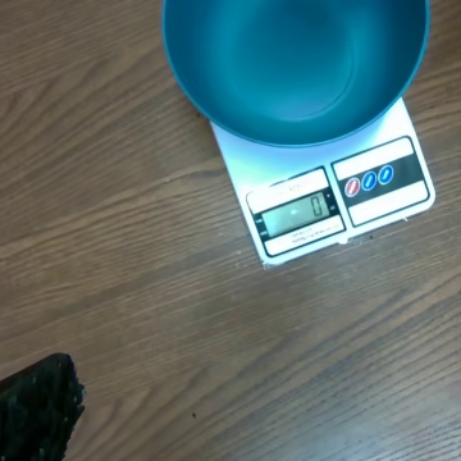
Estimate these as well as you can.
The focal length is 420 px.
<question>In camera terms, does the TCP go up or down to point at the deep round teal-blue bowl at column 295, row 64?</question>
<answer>up</answer>
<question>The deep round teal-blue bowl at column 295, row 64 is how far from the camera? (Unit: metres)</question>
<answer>0.329 m</answer>
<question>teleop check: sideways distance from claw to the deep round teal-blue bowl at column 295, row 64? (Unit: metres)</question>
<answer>right: 0.009 m</answer>
